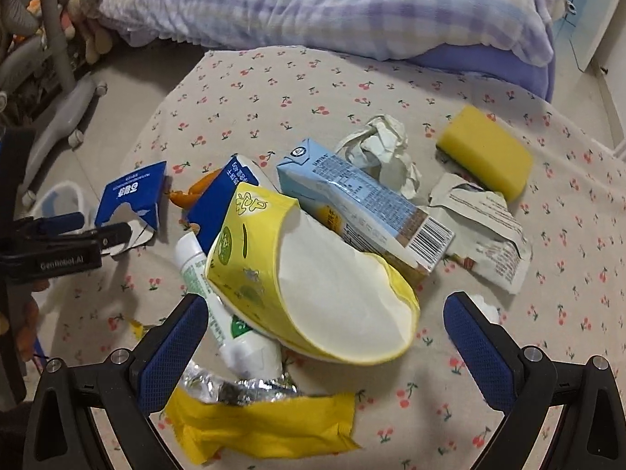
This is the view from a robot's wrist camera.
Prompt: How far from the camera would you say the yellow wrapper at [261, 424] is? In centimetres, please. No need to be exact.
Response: roughly 12 centimetres

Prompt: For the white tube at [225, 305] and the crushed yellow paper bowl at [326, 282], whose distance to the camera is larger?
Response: the white tube

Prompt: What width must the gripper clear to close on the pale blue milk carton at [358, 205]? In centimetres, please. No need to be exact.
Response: roughly 3 centimetres

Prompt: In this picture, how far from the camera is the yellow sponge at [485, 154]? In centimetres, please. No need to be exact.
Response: roughly 21 centimetres

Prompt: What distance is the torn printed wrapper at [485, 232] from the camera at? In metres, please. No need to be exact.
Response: roughly 0.19 metres

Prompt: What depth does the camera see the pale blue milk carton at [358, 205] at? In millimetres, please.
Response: roughly 164 millimetres

